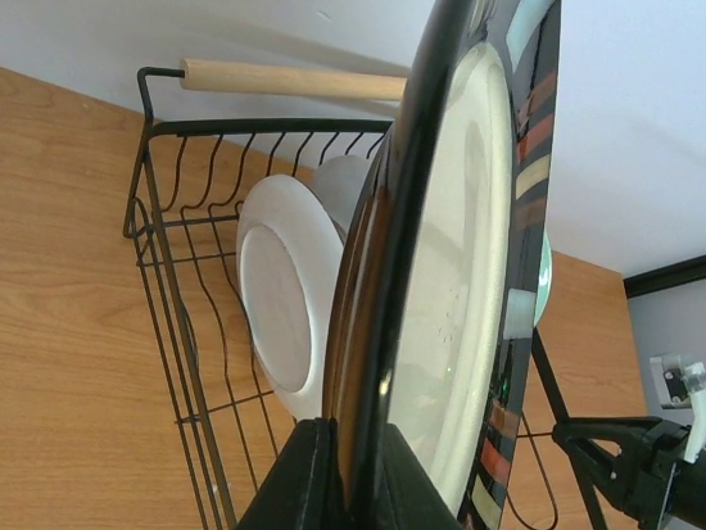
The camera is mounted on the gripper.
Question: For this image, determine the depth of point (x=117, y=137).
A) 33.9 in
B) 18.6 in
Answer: B)

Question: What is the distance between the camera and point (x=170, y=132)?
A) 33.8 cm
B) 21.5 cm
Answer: A)

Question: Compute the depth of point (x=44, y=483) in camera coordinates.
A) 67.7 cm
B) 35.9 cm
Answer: B)

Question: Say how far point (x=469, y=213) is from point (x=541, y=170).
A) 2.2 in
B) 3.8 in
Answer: A)

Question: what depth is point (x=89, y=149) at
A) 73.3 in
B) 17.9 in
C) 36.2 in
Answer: B)

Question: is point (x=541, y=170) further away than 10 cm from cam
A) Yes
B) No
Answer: A)

